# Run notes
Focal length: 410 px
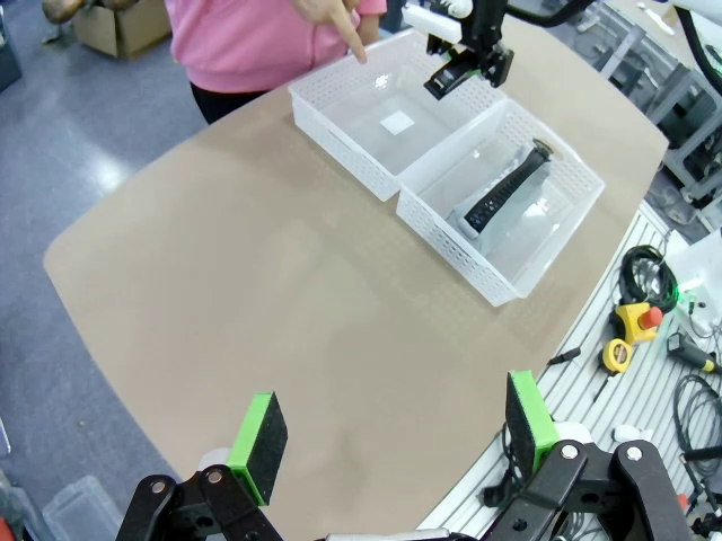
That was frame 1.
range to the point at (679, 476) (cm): 61.7
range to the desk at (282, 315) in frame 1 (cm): 48.9
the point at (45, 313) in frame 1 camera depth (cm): 124.7
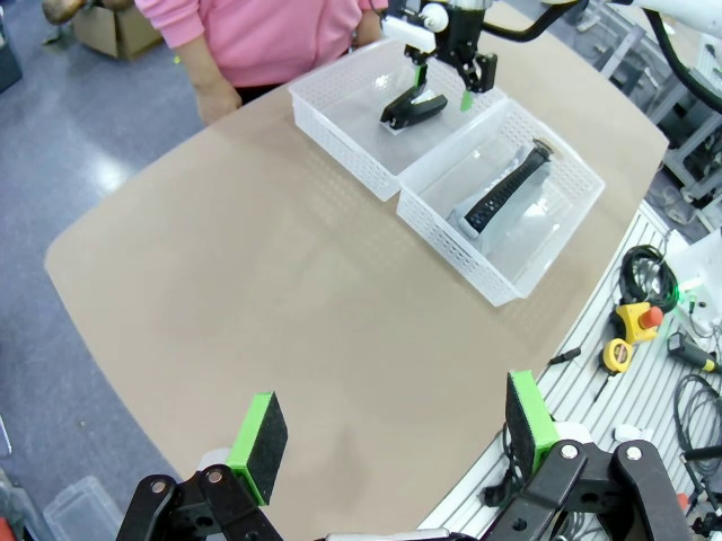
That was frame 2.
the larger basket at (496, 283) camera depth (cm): 49.1
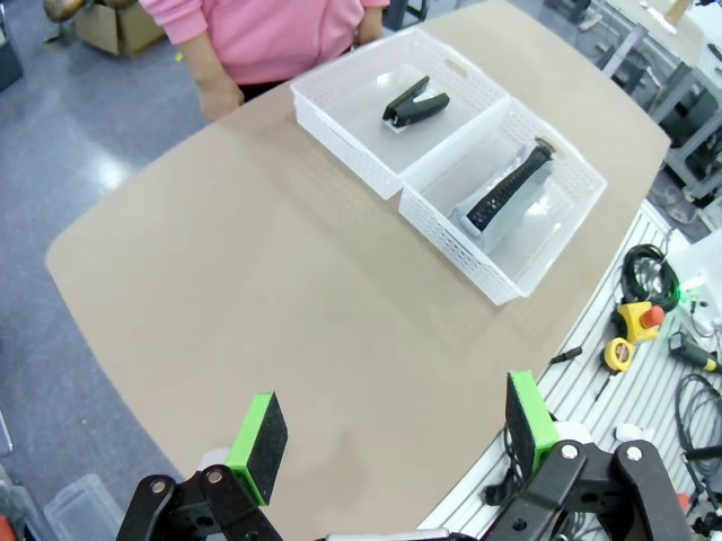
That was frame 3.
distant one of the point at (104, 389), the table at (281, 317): point at (104, 389)
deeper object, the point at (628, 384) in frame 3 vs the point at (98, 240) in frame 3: point at (628, 384) in frame 3
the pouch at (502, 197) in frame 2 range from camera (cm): 49.7
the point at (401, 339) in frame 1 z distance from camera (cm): 50.2
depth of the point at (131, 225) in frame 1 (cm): 49.6
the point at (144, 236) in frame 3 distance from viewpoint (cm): 49.4
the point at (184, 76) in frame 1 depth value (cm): 177.8
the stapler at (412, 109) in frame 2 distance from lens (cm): 61.4
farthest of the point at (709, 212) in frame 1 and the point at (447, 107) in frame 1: point at (709, 212) in frame 1
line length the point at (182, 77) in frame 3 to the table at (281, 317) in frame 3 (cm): 185.8
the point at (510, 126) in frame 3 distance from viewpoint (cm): 63.8
